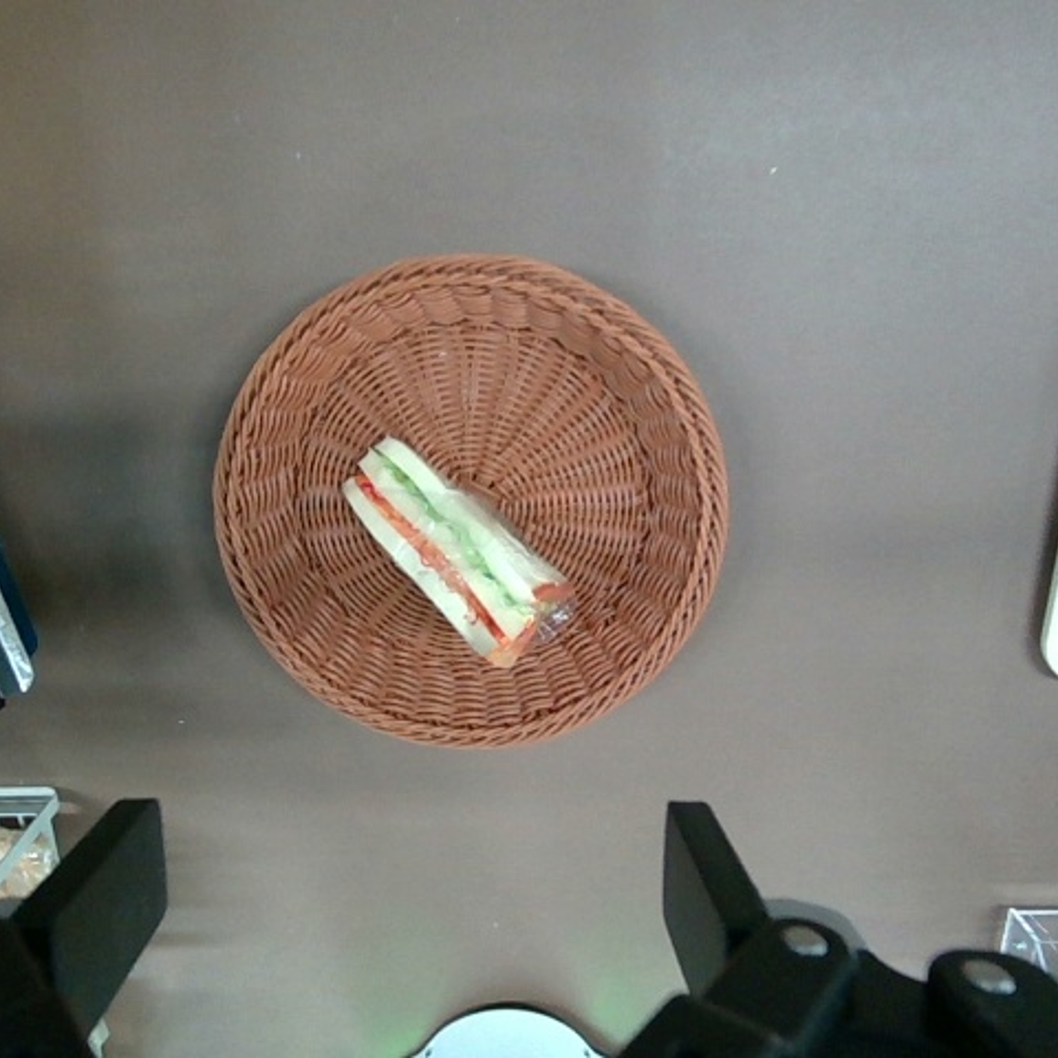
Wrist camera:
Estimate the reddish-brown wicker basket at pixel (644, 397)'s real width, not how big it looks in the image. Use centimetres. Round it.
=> Roughly 29 centimetres.
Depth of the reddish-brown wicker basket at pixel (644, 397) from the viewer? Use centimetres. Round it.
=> 49 centimetres.
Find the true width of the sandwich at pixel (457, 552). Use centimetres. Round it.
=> Maybe 6 centimetres.
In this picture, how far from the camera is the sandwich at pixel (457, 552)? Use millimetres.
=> Looks like 457 millimetres.
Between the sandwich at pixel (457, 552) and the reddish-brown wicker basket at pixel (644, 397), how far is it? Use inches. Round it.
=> About 6 inches.
